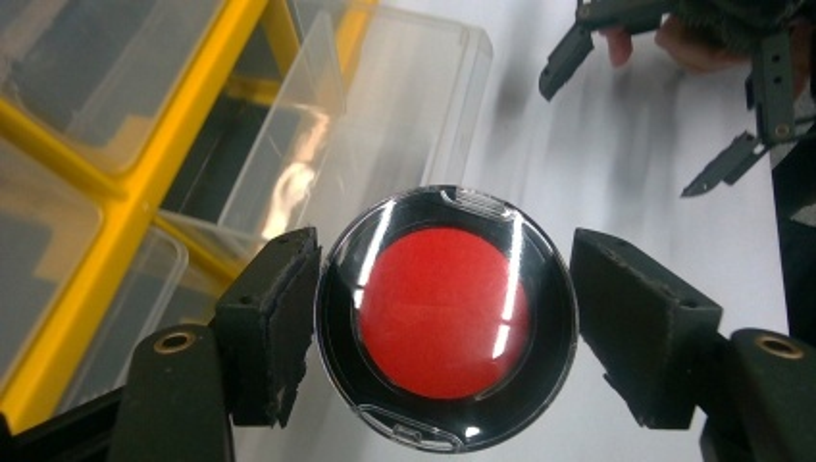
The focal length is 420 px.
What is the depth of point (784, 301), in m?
0.238
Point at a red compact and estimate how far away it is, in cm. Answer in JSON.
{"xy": [445, 318], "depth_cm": 8.4}
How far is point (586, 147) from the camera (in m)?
0.279
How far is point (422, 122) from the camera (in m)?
0.290
